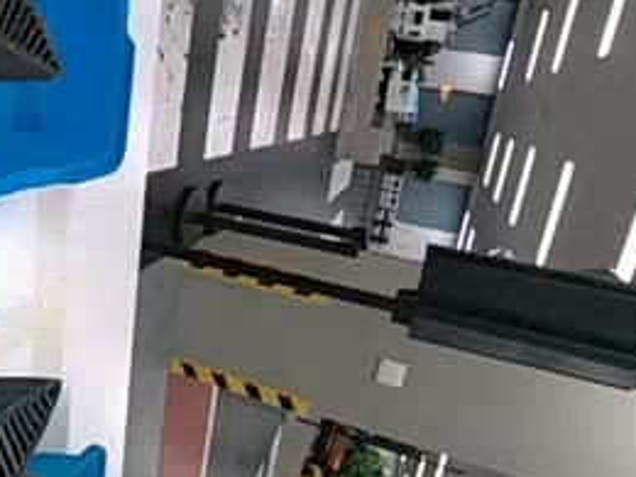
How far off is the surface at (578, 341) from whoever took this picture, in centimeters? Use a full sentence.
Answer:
The surface at (578, 341) has a depth from the camera of 169.1 centimeters.
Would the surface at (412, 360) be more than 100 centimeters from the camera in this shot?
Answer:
yep
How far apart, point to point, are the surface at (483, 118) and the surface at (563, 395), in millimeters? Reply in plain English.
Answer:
Straight-line distance, the surface at (483, 118) to the surface at (563, 395): 9545 millimeters.
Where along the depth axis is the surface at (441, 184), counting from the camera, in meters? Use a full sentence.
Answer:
The surface at (441, 184) sits 11.621 meters from the camera.
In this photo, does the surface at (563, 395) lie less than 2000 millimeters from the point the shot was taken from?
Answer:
nope
